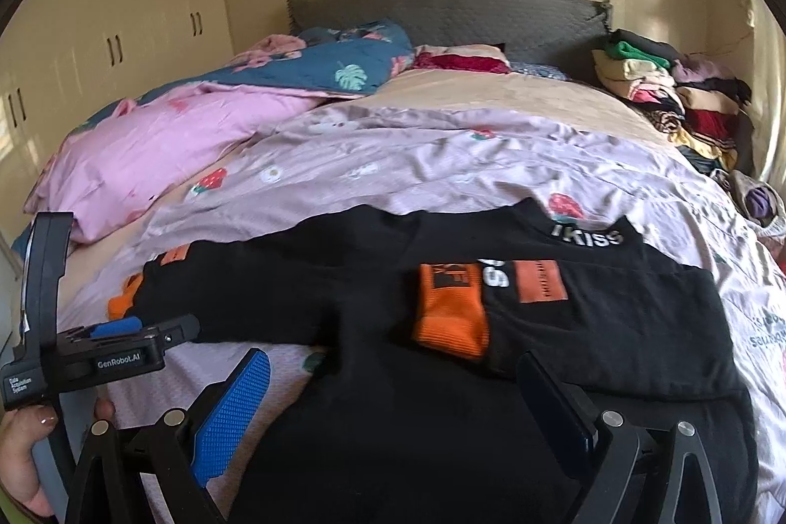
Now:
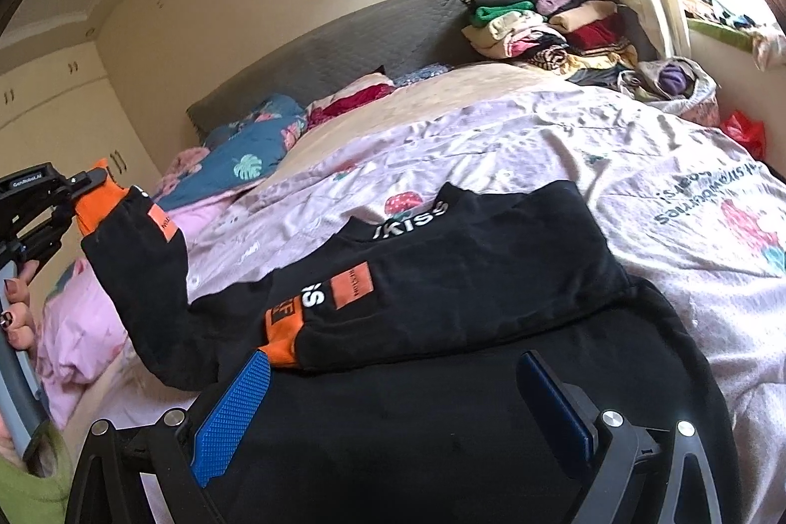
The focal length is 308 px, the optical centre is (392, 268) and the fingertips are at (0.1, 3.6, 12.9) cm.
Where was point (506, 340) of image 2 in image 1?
[670, 399]
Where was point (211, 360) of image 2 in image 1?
[321, 305]
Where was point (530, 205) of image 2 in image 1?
[688, 280]
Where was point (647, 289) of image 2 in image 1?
[746, 396]
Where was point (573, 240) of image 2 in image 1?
[713, 331]
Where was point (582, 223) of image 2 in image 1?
[720, 320]
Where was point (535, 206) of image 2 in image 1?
[691, 284]
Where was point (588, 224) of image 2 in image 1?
[724, 322]
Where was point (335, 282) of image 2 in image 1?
[520, 269]
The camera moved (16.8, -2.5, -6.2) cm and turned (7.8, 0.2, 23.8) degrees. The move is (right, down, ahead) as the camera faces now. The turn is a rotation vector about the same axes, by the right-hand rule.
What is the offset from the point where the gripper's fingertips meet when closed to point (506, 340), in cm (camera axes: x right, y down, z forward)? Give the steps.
Same point in image 1: (670, 399)
Lens distortion: too large to triangulate
Depth by eye ≈ 20.5 cm
Right of the camera ≈ 8.2 cm
Down from the camera ≈ 5.1 cm
Offset = (right, down, depth) - fingertips = (8.2, 5.1, 20.5) - (0.1, 3.6, 12.9) = (8.1, 1.5, 7.6) cm
Between the fingers? no
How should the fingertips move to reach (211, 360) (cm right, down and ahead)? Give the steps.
Same point in image 1: (321, 305)
Lens distortion: too large to triangulate
Depth by eye ≈ 29.0 cm
Right of the camera ≈ -20.3 cm
Down from the camera ≈ 10.4 cm
Offset = (right, down, depth) - fingertips = (-20.3, 10.4, 29.0) - (0.1, 3.6, 12.9) = (-20.4, 6.8, 16.1) cm
Between the fingers? no
